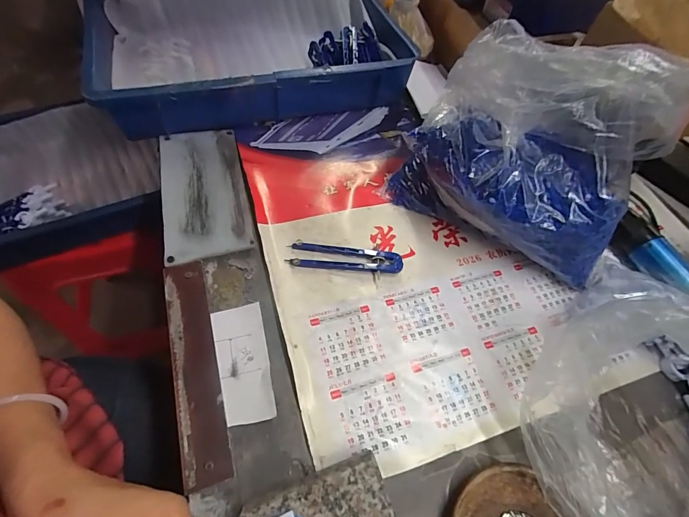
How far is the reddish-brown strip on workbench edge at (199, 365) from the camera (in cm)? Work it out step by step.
Edge pixels: (187, 263), (209, 487)
Actual size ~ 20.4 cm
Size in the image = sqrt((209 - 187)**2 + (487 - 263)**2) = 225 px
Focal length ~ 350 px
Depth = focal length * actual size / size in the image = 350 * 20.4 / 225 = 31.7 cm
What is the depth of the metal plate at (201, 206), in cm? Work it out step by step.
Edge pixels: (205, 131), (205, 258)
Actual size ~ 15.3 cm
Size in the image = 258 - 131 = 127 px
Depth = focal length * actual size / size in the image = 350 * 15.3 / 127 = 42.2 cm
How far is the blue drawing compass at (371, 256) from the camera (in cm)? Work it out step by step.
Edge pixels: (287, 259), (401, 270)
Actual size ~ 12.7 cm
Size in the image = sqrt((401 - 287)**2 + (270 - 259)**2) = 115 px
Depth = focal length * actual size / size in the image = 350 * 12.7 / 115 = 38.7 cm
